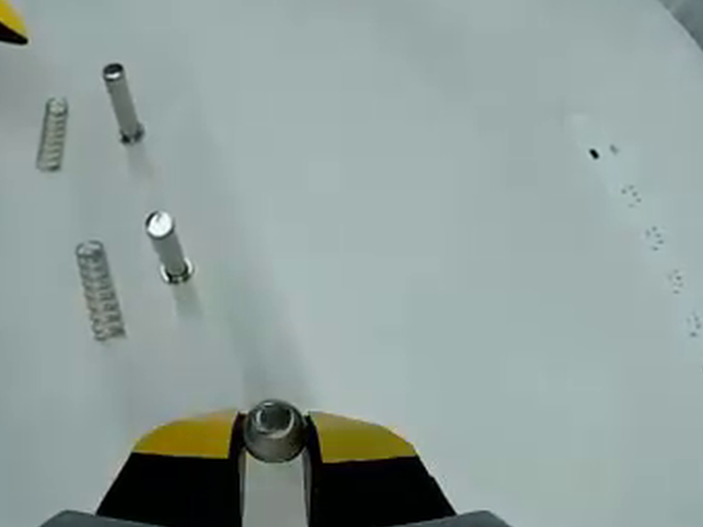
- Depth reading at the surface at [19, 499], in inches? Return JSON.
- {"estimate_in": 5.7}
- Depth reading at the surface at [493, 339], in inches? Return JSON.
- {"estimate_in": 9.7}
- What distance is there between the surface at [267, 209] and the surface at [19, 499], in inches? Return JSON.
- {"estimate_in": 8.3}
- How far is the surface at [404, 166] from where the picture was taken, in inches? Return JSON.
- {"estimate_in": 11.2}
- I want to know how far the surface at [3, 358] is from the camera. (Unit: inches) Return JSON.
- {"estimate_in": 6.7}
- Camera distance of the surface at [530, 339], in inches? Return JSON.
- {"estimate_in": 10.0}
